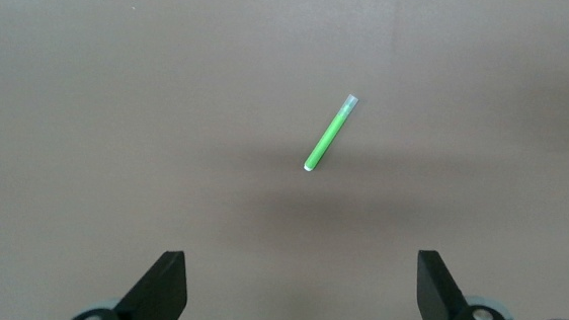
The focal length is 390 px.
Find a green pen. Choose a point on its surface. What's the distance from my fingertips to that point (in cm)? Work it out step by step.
Where the fingertips would meet: pixel (302, 259), depth ≈ 16.4 cm
Green pen: pixel (351, 100), depth ≈ 57.6 cm
Ahead = object depth - fingertip depth = 57.6 - 16.4 = 41.2 cm
Right of the fingertips ≈ 4.6 cm
Down from the fingertips ≈ -7.7 cm
Total distance = √(ahead² + right² + down²) = √(41.2² + 4.6² + (-7.7)²) = 42.2 cm
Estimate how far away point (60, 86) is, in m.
0.609
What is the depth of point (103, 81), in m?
0.603
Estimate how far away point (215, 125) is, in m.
0.600
